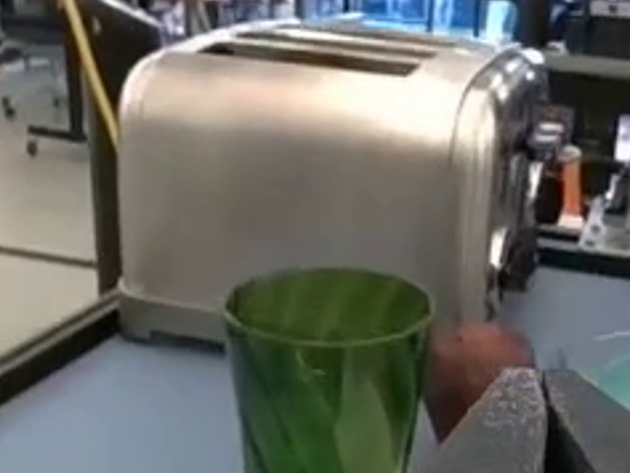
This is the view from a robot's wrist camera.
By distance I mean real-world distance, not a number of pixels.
The distance of pixel x=179, y=381 from pixel x=477, y=54 is about 11.0 inches.
From the viewpoint of this photo, pixel x=570, y=245 is 30.8 inches away.
Going straight from pixel x=192, y=251 to pixel x=328, y=54 covers 6.0 inches.
From the viewpoint of this photo, pixel x=179, y=381 is 21.8 inches away.
The nearer to the camera, of pixel x=192, y=251 and pixel x=439, y=6, is pixel x=192, y=251.
From the look of it, pixel x=174, y=248 is 22.6 inches from the camera.
From where the picture was taken, pixel x=477, y=54 is about 21.7 inches away.
Along the camera's viewing axis, pixel x=328, y=54 is 22.2 inches out.
